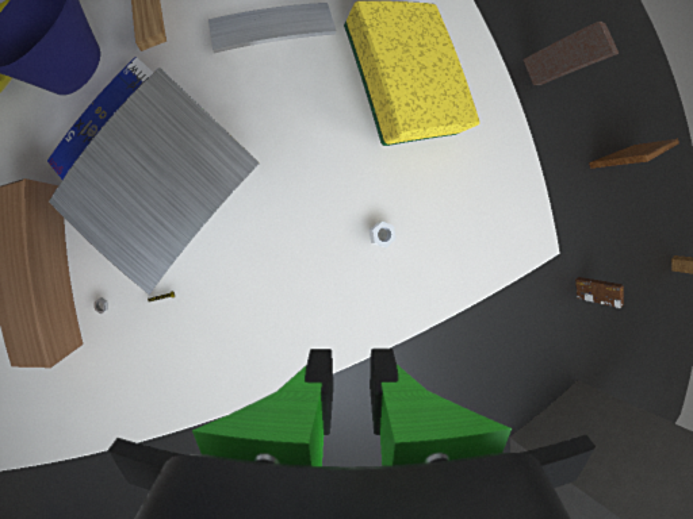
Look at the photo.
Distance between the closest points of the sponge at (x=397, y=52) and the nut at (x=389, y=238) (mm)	56
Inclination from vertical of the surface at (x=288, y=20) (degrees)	90
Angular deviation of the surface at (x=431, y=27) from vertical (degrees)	90
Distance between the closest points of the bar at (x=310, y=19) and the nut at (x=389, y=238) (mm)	151
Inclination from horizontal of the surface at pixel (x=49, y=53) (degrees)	82
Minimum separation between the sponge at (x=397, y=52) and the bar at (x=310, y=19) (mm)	9
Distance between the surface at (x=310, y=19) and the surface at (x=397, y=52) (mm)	73
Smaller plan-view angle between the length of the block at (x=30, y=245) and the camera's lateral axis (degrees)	86
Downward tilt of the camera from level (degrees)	74
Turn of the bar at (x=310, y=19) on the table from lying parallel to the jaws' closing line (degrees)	14
